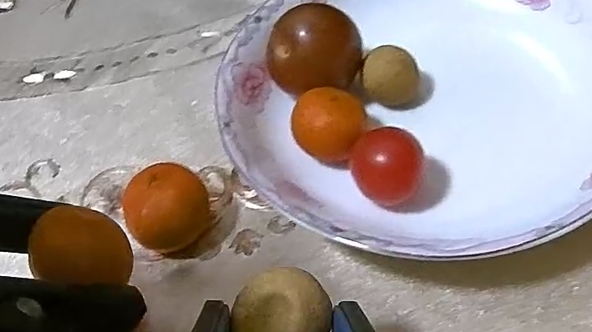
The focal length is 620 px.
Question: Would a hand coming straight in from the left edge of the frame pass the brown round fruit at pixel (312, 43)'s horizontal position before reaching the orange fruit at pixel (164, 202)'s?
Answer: No.

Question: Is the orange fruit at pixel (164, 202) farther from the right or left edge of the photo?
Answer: Right.

